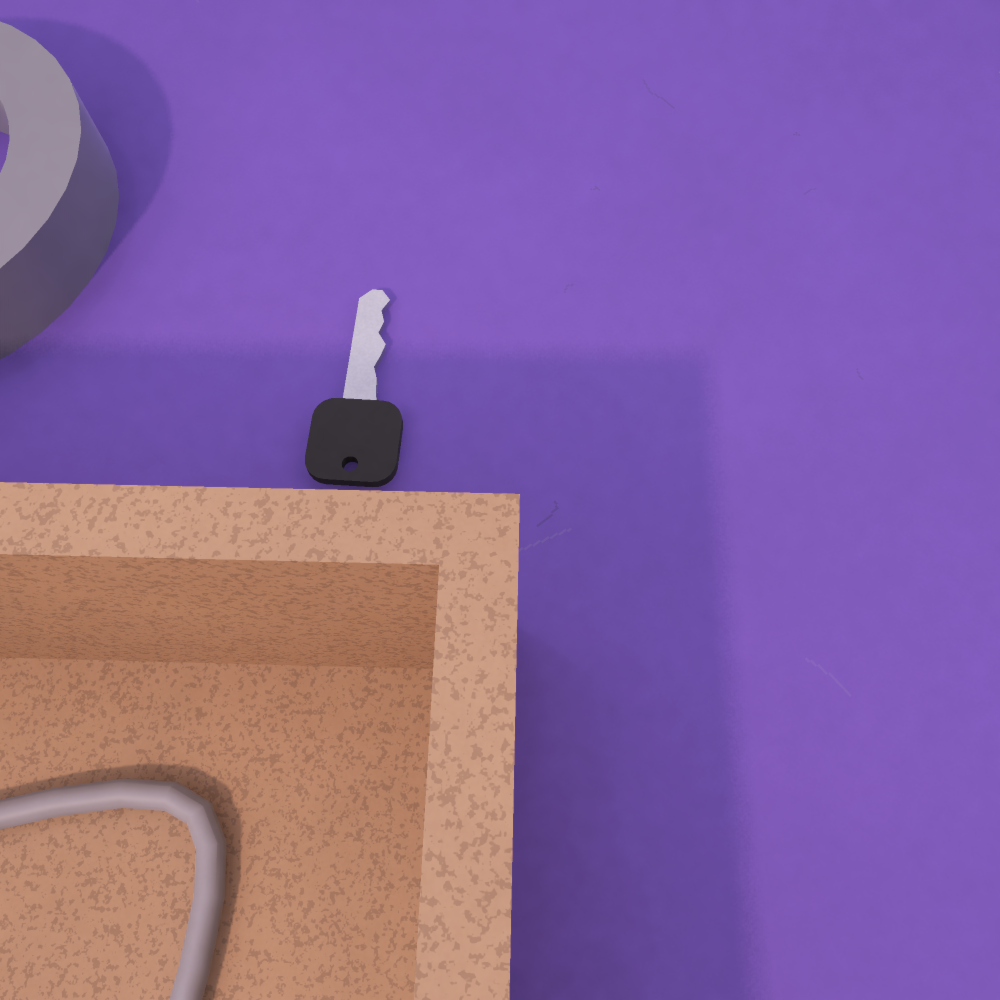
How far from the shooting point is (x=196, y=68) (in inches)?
10.52

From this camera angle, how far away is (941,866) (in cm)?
17.7

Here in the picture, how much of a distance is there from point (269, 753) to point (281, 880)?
2.5cm

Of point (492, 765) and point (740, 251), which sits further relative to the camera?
point (740, 251)

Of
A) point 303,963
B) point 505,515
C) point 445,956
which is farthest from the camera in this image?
point 303,963

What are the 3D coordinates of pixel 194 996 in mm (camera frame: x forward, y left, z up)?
(162, 57, -93)

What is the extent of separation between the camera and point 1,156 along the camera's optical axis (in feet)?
0.83

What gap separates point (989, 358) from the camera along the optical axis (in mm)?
224

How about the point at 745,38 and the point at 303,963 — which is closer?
the point at 303,963

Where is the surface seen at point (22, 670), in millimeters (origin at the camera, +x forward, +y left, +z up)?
(191, 106, -38)

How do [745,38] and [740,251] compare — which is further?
[745,38]

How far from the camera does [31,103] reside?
0.752ft

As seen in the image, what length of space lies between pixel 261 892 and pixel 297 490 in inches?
3.67

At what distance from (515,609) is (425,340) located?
12.3 centimetres

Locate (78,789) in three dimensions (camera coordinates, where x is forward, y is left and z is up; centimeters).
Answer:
(17.6, 8.6, -5.9)

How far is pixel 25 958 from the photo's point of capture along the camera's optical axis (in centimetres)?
16.9

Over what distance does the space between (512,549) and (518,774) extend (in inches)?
3.10

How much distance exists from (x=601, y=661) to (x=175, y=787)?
9.4 cm

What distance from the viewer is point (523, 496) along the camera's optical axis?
0.21 metres

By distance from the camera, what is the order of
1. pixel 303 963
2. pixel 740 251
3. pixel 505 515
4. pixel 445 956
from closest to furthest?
pixel 445 956 < pixel 505 515 < pixel 303 963 < pixel 740 251

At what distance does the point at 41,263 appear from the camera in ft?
0.71

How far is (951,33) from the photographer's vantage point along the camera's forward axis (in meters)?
0.27

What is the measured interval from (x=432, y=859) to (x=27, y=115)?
0.22 metres
